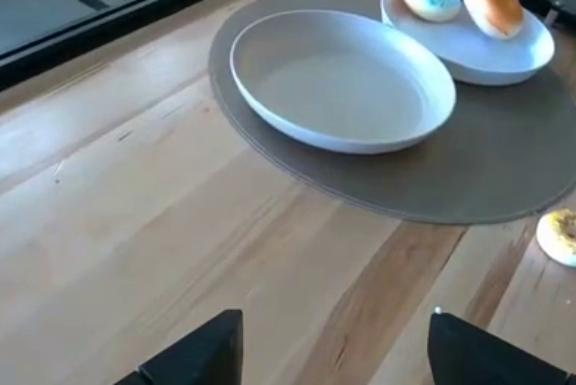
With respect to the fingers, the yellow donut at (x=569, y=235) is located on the right.
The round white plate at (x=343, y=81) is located 386 millimetres from the end effector's fingertips.
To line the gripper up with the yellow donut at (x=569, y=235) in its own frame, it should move 191 millimetres right and 54 millimetres down.
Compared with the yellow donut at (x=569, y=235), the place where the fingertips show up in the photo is lower.
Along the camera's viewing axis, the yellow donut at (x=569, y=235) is 359 millimetres out.
